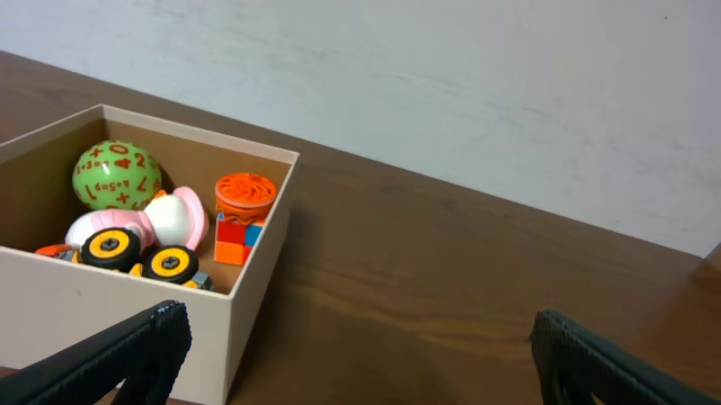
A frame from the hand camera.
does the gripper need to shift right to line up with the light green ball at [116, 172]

no

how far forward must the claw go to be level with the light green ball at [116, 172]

19.9 cm

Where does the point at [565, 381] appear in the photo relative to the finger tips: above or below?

below

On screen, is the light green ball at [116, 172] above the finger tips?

yes

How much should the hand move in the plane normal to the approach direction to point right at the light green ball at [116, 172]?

left by 19.3 cm, down by 2.8 cm

